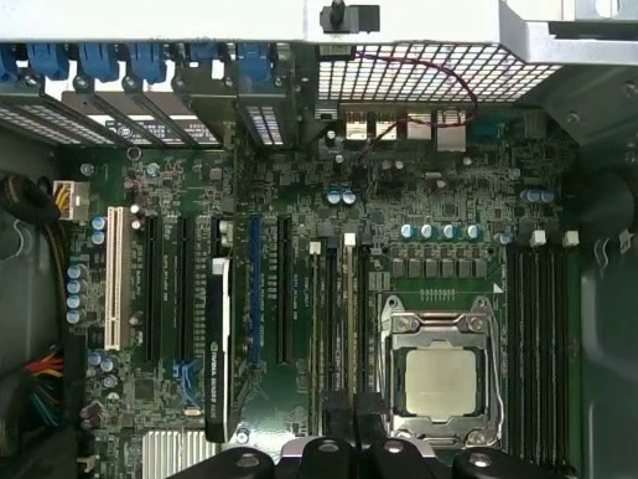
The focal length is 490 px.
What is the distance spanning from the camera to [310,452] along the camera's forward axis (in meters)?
0.114

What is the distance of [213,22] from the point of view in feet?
0.521

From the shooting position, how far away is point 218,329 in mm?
238

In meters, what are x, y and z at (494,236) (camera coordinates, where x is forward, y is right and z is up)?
(0.310, 0.111, 0.002)

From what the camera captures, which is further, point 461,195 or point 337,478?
point 461,195

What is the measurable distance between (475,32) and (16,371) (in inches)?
10.47

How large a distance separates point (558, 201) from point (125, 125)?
0.264 m

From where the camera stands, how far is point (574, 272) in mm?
310

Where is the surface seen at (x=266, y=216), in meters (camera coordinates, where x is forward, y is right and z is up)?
(0.309, -0.033, 0.015)

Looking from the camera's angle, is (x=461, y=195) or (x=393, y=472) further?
(x=461, y=195)

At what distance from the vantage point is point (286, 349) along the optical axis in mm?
304

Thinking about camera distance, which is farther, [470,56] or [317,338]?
[317,338]

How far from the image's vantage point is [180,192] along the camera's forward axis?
30.9cm

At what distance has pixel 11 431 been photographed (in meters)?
0.241

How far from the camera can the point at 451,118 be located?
28.2cm

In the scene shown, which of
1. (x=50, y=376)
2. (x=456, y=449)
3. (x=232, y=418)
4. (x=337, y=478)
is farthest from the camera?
(x=456, y=449)

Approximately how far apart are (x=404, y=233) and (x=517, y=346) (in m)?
0.100

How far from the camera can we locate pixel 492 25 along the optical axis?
160mm

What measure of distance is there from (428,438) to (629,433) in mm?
109

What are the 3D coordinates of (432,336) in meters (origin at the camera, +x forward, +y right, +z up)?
(0.303, 0.070, -0.060)

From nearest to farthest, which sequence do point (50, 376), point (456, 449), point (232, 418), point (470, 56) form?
point (470, 56) → point (232, 418) → point (50, 376) → point (456, 449)

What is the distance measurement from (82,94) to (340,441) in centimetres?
17.4

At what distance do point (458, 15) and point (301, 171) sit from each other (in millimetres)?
164
